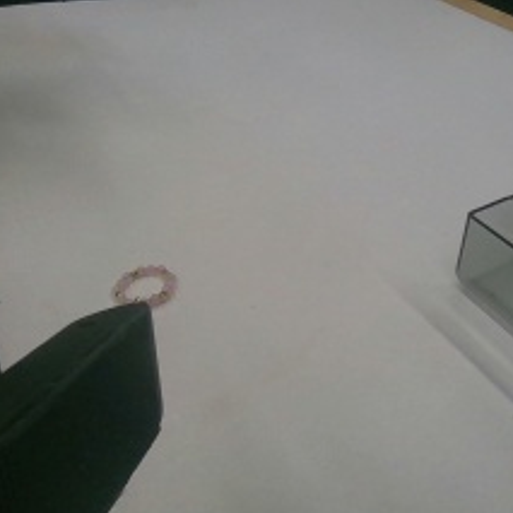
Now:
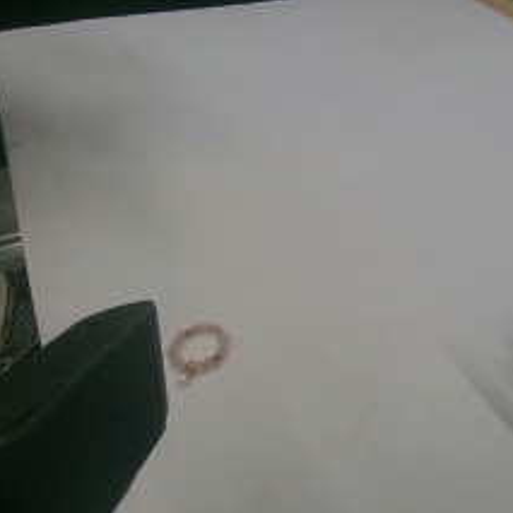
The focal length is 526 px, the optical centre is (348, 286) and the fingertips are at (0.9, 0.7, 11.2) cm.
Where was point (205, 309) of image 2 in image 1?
[151, 253]
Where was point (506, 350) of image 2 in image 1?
[447, 278]
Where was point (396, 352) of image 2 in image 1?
[340, 284]
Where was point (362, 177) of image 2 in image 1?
[303, 135]
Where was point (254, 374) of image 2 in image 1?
[201, 309]
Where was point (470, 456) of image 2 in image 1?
[415, 369]
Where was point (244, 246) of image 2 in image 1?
[189, 198]
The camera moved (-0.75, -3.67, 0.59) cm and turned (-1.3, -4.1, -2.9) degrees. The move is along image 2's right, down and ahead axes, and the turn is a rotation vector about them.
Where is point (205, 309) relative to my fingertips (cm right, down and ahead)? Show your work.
Same point in image 1: (151, 253)
Lens distortion: small
With the camera's turn undone = (151, 253) rotated by (1.3, 4.1, 2.9) degrees = (195, 233)
Parallax in y = 233 - 309 = -76 px
Pixels from centre = 233 - 286 = -53 px
Depth = (focal length × move down - pixels from centre × move ahead) / parallax = (526 × (-3.67) - (-53) × 0.59) / (-76) = (-1930.42 - (-31.27)) / (-76) = -1899.15 / (-76) = 25.0 cm
Right of the camera = (x - centre x) × depth / focal length = (205 - 348) × 25.0 / 526 = -6.8 cm
Down from the camera = (y - centre y) × depth / focal length = (309 - 286) × 25.0 / 526 = 1.1 cm
From the fingertips = (right, down, depth) - fingertips = (-6.8, 1.1, 25.0) - (0.9, 0.7, 11.2) = (-7.7, 0.4, 13.8) cm
Between the fingers? no
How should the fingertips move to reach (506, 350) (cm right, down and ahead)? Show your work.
Same point in image 1: (447, 278)
Lens distortion: small
With the camera's turn undone = (447, 278) rotated by (1.3, 4.1, 2.9) degrees = (487, 272)
Parallax in y = 272 - 350 = -78 px
Pixels from centre = 272 - 286 = -14 px
Depth = (focal length × move down - pixels from centre × move ahead) / parallax = (526 × (-3.67) - (-14) × 0.59) / (-78) = (-1930.42 - (-8.26)) / (-78) = -1922.16 / (-78) = 24.6 cm
Right of the camera = (x - centre x) × depth / focal length = (506 - 348) × 24.6 / 526 = 7.4 cm
Down from the camera = (y - centre y) × depth / focal length = (350 - 286) × 24.6 / 526 = 3.0 cm
From the fingertips = (right, down, depth) - fingertips = (7.4, 3.0, 24.6) - (0.9, 0.7, 11.2) = (6.5, 2.3, 13.4) cm
Between the fingers? no
